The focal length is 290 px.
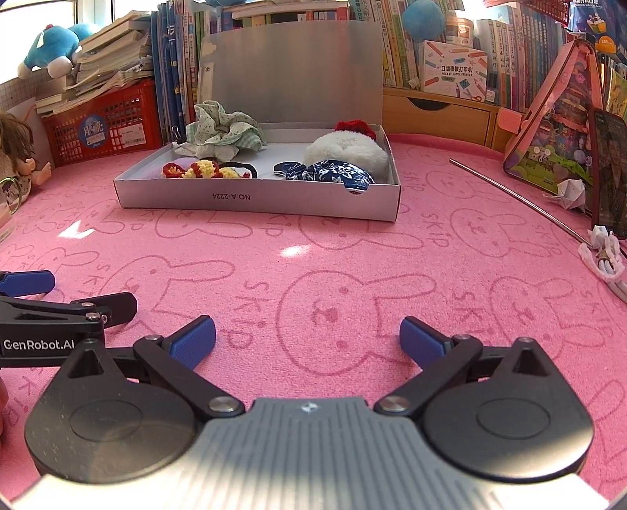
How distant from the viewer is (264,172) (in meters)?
0.339

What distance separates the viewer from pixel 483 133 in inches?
16.44

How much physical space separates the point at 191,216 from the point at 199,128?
0.157 m

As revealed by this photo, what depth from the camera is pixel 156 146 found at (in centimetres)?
48.1

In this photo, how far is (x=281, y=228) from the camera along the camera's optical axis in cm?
23.8

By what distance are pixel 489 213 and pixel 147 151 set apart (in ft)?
1.870

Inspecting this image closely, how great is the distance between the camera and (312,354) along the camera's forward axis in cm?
14.5

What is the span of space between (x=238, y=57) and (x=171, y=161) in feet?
0.708

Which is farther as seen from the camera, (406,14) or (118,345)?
(406,14)

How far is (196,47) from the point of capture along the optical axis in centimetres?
41.1

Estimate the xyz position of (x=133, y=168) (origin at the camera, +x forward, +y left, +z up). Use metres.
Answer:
(0.292, 0.213, 0.097)

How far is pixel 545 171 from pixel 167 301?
0.478 m

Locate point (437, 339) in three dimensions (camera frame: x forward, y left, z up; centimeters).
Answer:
(10.0, -4.8, -3.4)

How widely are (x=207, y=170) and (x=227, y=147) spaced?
0.113m

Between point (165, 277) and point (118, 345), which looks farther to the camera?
point (165, 277)

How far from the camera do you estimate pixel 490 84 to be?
0.376 meters

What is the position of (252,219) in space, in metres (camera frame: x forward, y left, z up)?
(0.252, 0.052, 0.027)

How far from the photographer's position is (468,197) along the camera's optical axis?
0.290 meters

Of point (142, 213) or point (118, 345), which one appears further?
point (142, 213)

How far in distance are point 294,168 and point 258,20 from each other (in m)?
0.357

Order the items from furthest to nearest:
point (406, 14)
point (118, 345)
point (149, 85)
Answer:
point (149, 85) > point (406, 14) > point (118, 345)

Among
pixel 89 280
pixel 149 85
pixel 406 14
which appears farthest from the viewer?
pixel 149 85

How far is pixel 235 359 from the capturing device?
0.142 m
